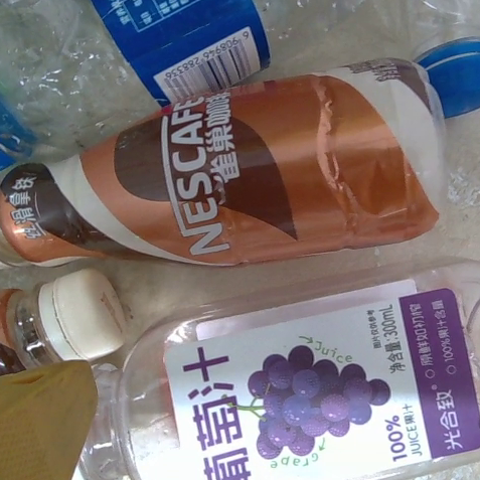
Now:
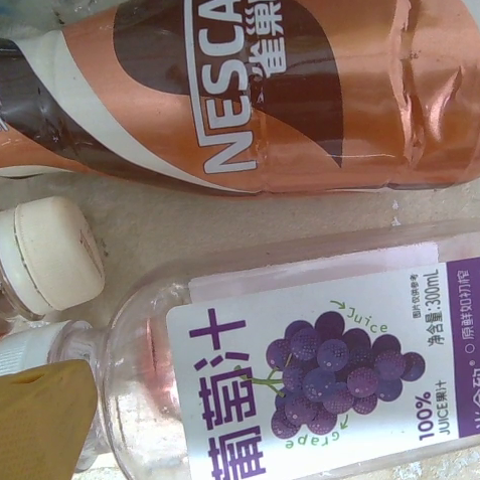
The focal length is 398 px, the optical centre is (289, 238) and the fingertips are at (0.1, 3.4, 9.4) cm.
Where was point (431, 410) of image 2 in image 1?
[401, 432]
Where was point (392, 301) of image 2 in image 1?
[354, 334]
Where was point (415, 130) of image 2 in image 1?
[350, 207]
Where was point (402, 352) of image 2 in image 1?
[367, 379]
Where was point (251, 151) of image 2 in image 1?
[223, 236]
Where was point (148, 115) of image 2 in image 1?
[142, 217]
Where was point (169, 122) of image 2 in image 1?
[158, 221]
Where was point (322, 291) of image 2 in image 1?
[292, 328]
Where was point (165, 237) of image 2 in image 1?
[178, 299]
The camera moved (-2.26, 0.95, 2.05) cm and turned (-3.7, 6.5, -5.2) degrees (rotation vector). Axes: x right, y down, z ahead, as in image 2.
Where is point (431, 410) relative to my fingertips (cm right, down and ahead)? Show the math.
Match in image 1: (401, 432)
Lens distortion: small
With the camera's turn undone = (401, 432) rotated by (3.7, -6.5, 5.2) degrees = (335, 404)
Shift in x = 335 - 431 = -96 px
Pixels from centre = 335 - 289 = 46 px
Depth = (focal length × move right - pixels from centre × move ahead) / shift = (398 × (-2.26) - 46 × 2.05) / (-96) = (-899.48 - 94.3) / (-96) = -993.78 / (-96) = 10.4 cm
Right of the camera = (x - centre x) × depth / focal length = (431 - 289) × 10.4 / 398 = 3.7 cm
Down from the camera = (y - centre y) × depth / focal length = (410 - 238) × 10.4 / 398 = 4.5 cm
From the fingertips = (right, down, depth) - fingertips = (3.7, 4.5, 10.4) - (0.1, 3.4, 9.4) = (3.6, 1.1, 1.0) cm
Between the fingers? maybe
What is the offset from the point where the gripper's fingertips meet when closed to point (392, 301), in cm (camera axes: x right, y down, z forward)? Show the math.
Match in image 1: (354, 334)
Lens distortion: small
With the camera's turn undone = (354, 334) rotated by (3.7, -6.5, 5.2) degrees = (300, 310)
Shift in x = 300 - 392 = -92 px
Pixels from centre = 300 - 289 = 11 px
Depth = (focal length × move right - pixels from centre × move ahead) / shift = (398 × (-2.26) - 11 × 2.05) / (-92) = (-899.48 - 22.55) / (-92) = -922.03 / (-92) = 10.0 cm
Right of the camera = (x - centre x) × depth / focal length = (392 - 289) × 10.0 / 398 = 2.6 cm
Down from the camera = (y - centre y) × depth / focal length = (301 - 238) × 10.0 / 398 = 1.6 cm
From the fingertips = (right, down, depth) - fingertips = (2.6, 1.6, 10.0) - (0.1, 3.4, 9.4) = (2.5, -1.8, 0.6) cm
Between the fingers? maybe
